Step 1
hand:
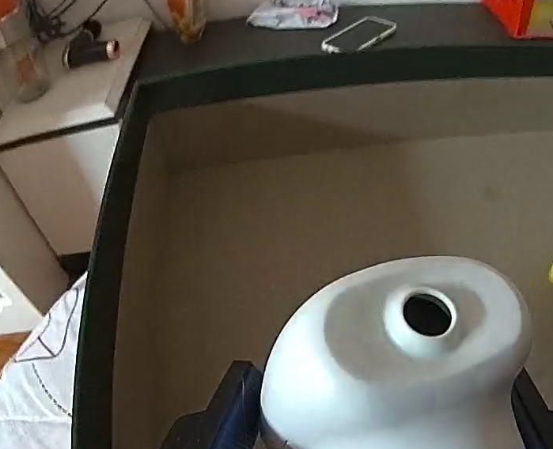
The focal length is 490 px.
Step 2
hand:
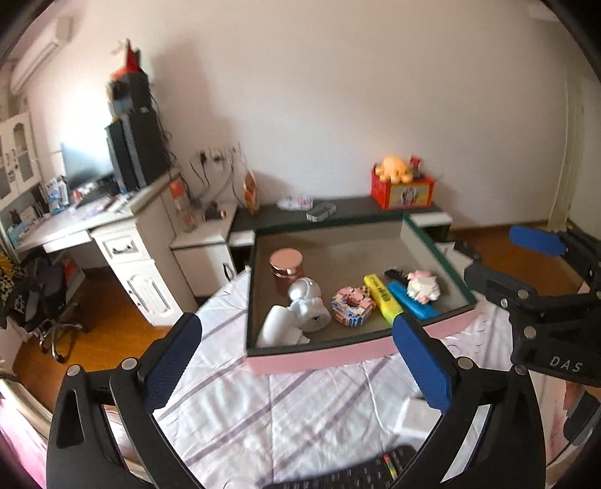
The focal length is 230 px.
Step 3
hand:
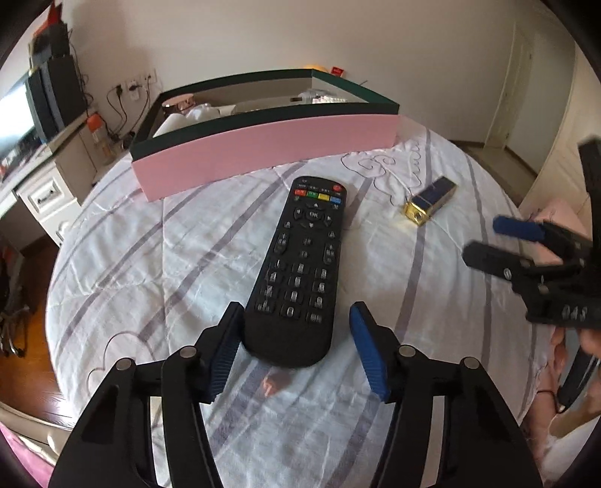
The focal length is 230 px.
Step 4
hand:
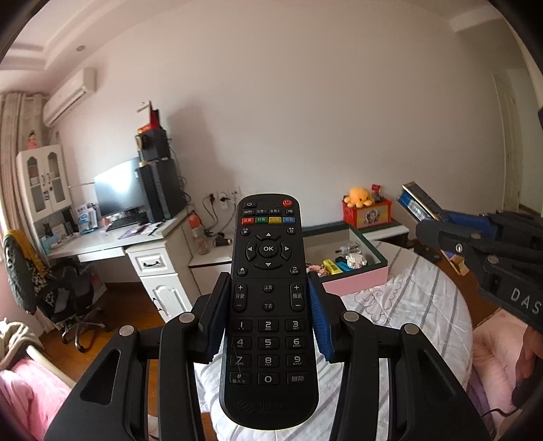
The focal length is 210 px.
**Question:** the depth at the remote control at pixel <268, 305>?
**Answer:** about 0.095 m

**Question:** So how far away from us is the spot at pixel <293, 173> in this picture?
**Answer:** about 1.415 m

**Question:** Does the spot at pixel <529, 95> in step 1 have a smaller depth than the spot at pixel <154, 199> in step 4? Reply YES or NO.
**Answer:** YES

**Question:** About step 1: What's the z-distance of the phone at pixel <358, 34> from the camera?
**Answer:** about 0.928 m

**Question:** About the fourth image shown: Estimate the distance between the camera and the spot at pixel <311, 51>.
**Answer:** about 1.124 m

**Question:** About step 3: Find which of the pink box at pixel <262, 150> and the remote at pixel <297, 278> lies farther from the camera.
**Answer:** the pink box

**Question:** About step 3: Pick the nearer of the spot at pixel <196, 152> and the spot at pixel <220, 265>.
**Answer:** the spot at pixel <220, 265>

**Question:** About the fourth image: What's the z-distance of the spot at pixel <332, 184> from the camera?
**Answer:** about 1.439 m

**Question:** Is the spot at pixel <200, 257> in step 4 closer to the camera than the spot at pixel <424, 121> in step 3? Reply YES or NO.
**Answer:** YES

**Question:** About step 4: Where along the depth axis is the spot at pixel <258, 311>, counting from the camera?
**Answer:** about 0.094 m

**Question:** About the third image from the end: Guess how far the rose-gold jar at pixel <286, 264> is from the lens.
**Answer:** about 0.309 m

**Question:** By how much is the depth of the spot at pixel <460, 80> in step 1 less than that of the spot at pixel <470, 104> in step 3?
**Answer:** 1.326 m

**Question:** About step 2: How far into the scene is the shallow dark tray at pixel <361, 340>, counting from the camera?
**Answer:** about 0.209 m

